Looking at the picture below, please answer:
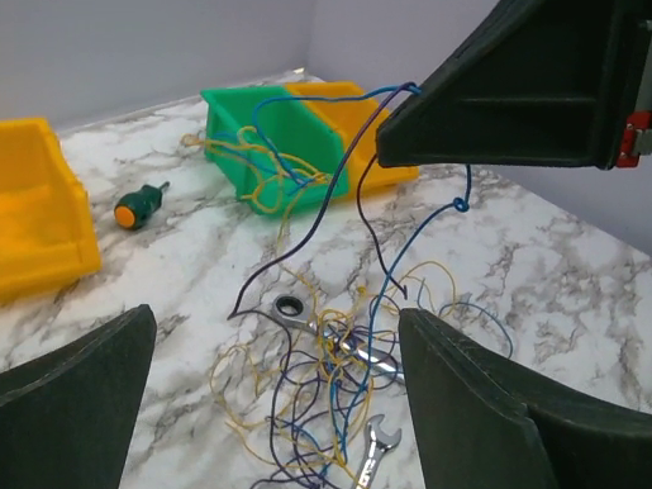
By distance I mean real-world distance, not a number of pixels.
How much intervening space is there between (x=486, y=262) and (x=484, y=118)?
43.8 centimetres

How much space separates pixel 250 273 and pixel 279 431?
0.174 metres

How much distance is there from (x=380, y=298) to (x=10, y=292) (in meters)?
0.345

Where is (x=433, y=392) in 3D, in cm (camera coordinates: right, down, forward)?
(2.5, 3.4, 11.5)

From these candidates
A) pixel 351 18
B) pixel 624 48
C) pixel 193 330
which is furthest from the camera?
pixel 351 18

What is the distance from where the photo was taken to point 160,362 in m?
0.397

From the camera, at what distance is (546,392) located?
0.086 meters

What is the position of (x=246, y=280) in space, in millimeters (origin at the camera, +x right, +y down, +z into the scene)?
(-80, 36, 491)

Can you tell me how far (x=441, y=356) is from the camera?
4.28 inches

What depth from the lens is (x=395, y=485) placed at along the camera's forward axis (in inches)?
14.41

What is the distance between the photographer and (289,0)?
32.99 inches

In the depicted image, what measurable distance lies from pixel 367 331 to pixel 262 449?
160 mm

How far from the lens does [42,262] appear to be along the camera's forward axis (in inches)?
15.70

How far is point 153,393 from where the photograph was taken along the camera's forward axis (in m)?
0.375

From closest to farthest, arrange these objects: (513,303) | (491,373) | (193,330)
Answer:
(491,373), (193,330), (513,303)

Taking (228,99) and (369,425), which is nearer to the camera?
(369,425)

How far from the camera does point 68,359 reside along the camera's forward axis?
9.7cm

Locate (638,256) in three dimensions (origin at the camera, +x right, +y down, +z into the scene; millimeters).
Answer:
(431, 17, 700)

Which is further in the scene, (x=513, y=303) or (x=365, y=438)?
(x=513, y=303)

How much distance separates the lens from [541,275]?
61.3 cm

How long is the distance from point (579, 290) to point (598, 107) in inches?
19.13

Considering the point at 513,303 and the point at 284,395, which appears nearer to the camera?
the point at 284,395

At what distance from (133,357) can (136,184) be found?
0.488m
